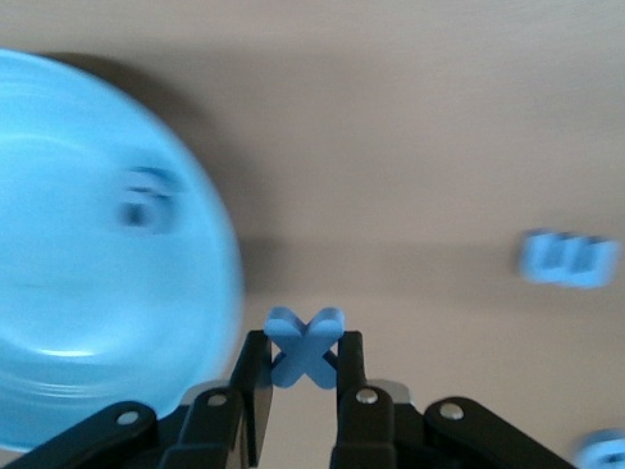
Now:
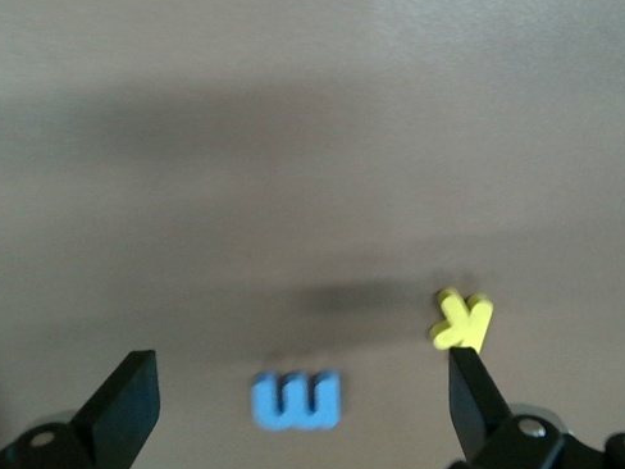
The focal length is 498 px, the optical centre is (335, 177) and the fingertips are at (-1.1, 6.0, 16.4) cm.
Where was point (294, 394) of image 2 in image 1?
[570, 252]
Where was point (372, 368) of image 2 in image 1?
out of view
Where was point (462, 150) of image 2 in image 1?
out of view
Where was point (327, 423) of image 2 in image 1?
[590, 283]
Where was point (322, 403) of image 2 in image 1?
[597, 262]
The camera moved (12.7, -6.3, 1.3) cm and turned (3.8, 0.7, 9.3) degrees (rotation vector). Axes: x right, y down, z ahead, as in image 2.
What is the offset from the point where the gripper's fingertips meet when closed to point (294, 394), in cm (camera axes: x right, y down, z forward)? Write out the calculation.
Same point in image 1: (570, 252)
Lens distortion: small
Corrected for the turn = (570, 252) rotated by (-3.8, -0.7, -9.3) degrees = (577, 247)
Disparity in x = 577 - 294 = 283 px
Pixels from centre = 577 - 335 = 242 px
Depth = (focal length · move right - pixels from centre · move ahead) / disparity = (498 · 12.7 - 242 · 1.3) / 283 = (6324.6 - 314.6) / 283 = 6010 / 283 = 21.2 cm
Right of the camera = (x - centre x) · depth / focal length = (294 - 335) · 21.2 / 498 = -1.7 cm
Down from the camera = (y - centre y) · depth / focal length = (394 - 177) · 21.2 / 498 = 9.2 cm
From the fingertips = (right, down, depth) - fingertips = (-1.7, 9.2, 21.2) - (-1.1, 6.0, 16.4) = (-0.6, 3.2, 4.8) cm
Between the fingers? no
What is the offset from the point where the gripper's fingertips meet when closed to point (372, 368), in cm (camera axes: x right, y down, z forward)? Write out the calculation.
Same point in image 1: out of view, so can't triangulate
Depth ≈ 22.0 cm
Right of the camera = (x - centre x) · depth / focal length = (372 - 335) · 22.0 / 498 = 1.6 cm
Down from the camera = (y - centre y) · depth / focal length = (368 - 177) · 22.0 / 498 = 8.4 cm
From the fingertips = (right, down, depth) - fingertips = (1.6, 8.4, 22.0) - (-1.1, 6.0, 16.4) = (2.7, 2.4, 5.6) cm
Between the fingers? no
